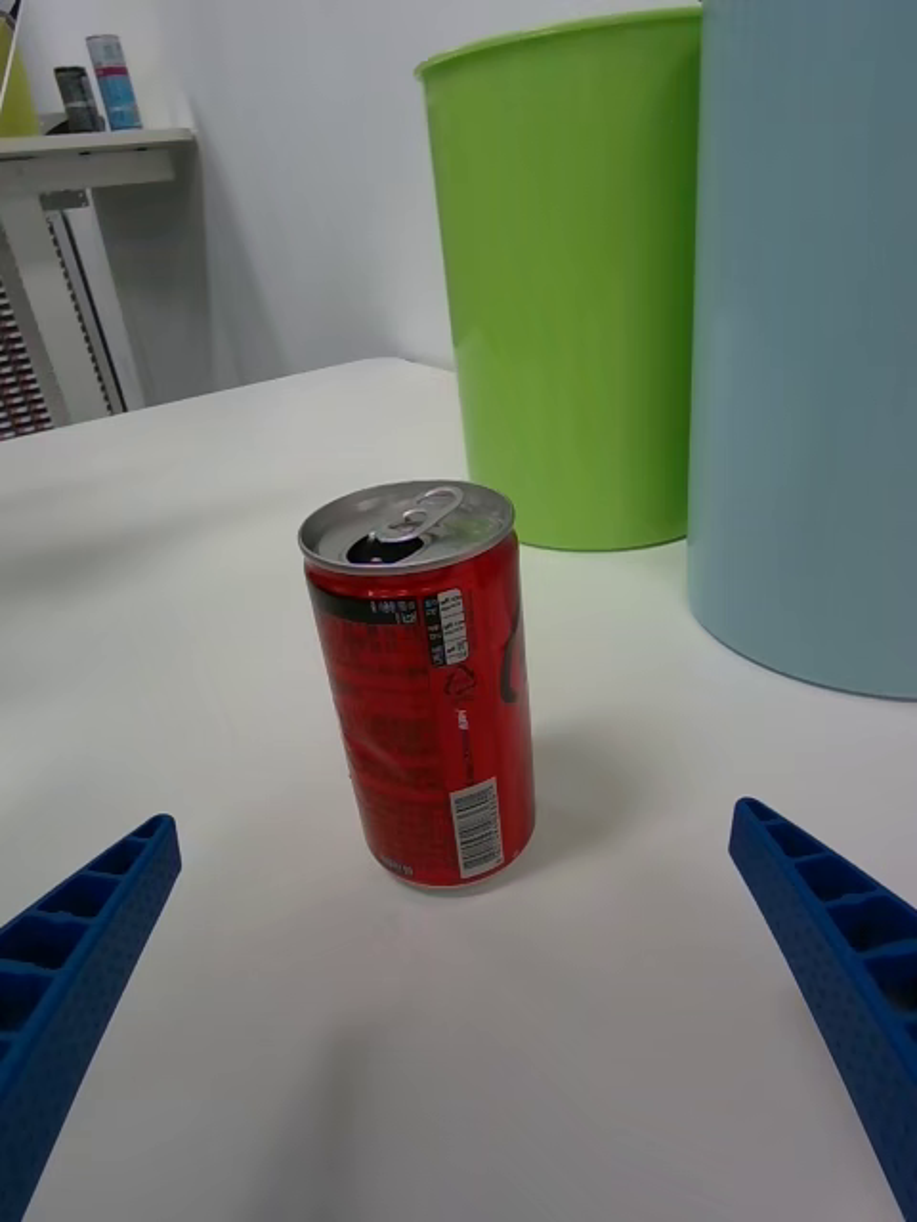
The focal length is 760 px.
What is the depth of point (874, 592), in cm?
24.5
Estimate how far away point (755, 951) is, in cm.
18.5
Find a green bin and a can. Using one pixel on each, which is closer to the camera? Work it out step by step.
Green bin: pixel (564, 197), depth ≈ 30.9 cm
Can: pixel (419, 617), depth ≈ 16.4 cm
Compare the depths: 16.4 < 30.9
Answer: can
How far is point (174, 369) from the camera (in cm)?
187.8
